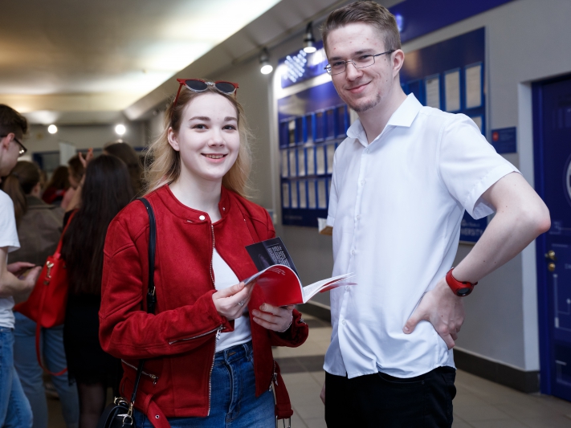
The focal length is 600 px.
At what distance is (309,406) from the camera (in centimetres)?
444

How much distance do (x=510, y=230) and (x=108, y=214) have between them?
2.02 meters

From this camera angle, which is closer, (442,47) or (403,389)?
(403,389)

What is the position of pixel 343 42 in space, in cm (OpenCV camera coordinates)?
(18, -52, 182)

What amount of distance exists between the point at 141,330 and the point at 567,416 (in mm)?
3613

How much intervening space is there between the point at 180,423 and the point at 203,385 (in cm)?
12

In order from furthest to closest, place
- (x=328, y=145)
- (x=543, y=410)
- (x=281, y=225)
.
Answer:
(x=281, y=225) > (x=328, y=145) > (x=543, y=410)

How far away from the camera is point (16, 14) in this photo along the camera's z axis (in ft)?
27.0

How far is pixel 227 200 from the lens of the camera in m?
1.87

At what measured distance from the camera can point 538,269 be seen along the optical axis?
4.52 meters

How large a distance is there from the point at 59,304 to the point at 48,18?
22.5ft

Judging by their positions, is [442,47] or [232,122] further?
[442,47]

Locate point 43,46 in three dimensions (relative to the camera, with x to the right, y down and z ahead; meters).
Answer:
(-4.20, -2.91, 10.37)

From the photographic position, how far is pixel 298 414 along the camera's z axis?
14.0 feet

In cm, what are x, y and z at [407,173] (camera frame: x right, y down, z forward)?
(36, -12, 178)

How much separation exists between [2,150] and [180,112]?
52.3 inches

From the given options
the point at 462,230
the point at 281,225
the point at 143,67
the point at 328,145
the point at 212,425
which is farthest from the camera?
the point at 143,67

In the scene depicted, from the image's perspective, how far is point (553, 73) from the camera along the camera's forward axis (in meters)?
4.21

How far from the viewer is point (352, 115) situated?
6664 millimetres

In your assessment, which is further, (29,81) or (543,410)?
(29,81)

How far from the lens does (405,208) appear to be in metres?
1.76

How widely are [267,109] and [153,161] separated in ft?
23.7

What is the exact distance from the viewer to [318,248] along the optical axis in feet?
24.7
